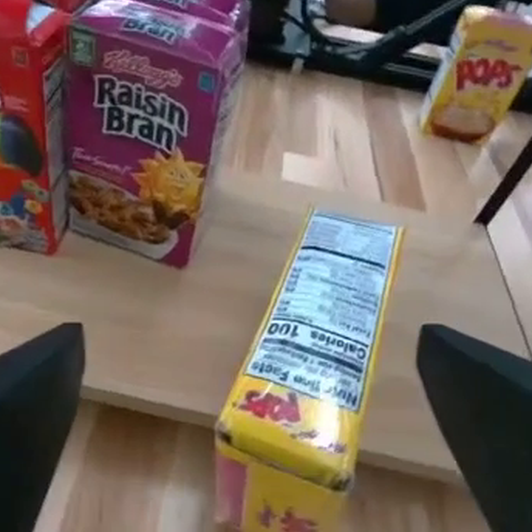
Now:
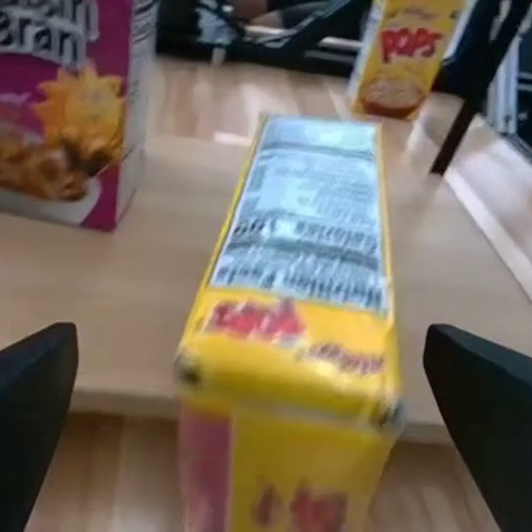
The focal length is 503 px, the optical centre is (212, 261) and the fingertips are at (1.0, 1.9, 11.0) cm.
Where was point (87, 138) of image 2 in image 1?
[172, 202]
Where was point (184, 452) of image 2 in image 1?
[218, 474]
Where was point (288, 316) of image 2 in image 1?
[293, 405]
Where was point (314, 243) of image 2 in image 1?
[321, 350]
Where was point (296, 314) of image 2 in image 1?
[298, 404]
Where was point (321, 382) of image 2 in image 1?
[303, 454]
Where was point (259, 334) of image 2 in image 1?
[272, 415]
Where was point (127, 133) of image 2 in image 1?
[203, 202]
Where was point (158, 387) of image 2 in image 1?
[204, 405]
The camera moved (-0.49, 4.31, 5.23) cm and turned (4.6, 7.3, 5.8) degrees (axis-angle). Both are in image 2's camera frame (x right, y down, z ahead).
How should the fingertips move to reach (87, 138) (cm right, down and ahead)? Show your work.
Same point in image 1: (172, 202)
Lens distortion: small
With the camera's turn undone = (172, 202) rotated by (-4.6, -7.3, -5.8) degrees = (103, 250)
Parallax in y = 250 - 138 = 112 px
Pixels from centre = 250 - 261 = -11 px
Depth = (focal length * move down - pixels from centre * move ahead) / parallax = (503 * 4.31 - (-11) * 5.23) / 112 = (2167.93 - (-57.53)) / 112 = 2225.46 / 112 = 19.9 cm
Right of the camera = (x - centre x) * depth / focal length = (87 - 212) * 19.9 / 503 = -4.9 cm
Down from the camera = (y - centre y) * depth / focal length = (138 - 261) * 19.9 / 503 = -4.9 cm
Offset = (right, down, depth) - fingertips = (-4.9, -4.9, 19.9) - (1.0, 1.9, 11.0) = (-5.9, -6.8, 8.9) cm
Would closing now pinch that exact spot? no
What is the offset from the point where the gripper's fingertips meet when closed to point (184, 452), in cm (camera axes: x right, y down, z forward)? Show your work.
Same point in image 1: (218, 474)
Lens distortion: small
With the camera's turn undone = (218, 474) rotated by (-4.6, -7.3, -5.8) degrees = (177, 526)
Parallax in y = 526 - 452 = 74 px
Pixels from centre = 526 - 261 = 265 px
Depth = (focal length * move down - pixels from centre * move ahead) / parallax = (503 * 4.31 - 265 * 5.23) / 74 = (2167.93 - 1385.95) / 74 = 781.98 / 74 = 10.6 cm
Right of the camera = (x - centre x) * depth / focal length = (184 - 212) * 10.6 / 503 = -0.6 cm
Down from the camera = (y - centre y) * depth / focal length = (452 - 261) * 10.6 / 503 = 4.0 cm
Offset = (right, down, depth) - fingertips = (-0.6, 4.0, 10.6) - (1.0, 1.9, 11.0) = (-1.6, 2.1, -0.4) cm
Would closing now pinch that exact spot? no
